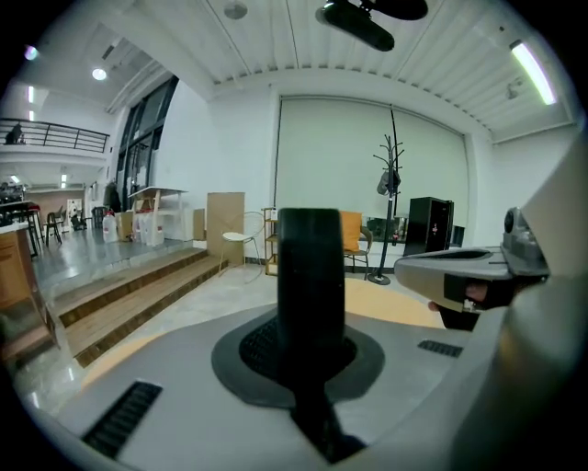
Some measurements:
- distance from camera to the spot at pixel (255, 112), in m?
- 1.639 m
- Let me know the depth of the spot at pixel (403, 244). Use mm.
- 1756 mm
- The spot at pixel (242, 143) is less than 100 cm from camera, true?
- no
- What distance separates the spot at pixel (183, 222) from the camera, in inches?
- 72.2 in
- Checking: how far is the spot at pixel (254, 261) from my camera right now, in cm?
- 197.2 cm
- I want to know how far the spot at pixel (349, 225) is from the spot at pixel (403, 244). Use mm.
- 1018 mm
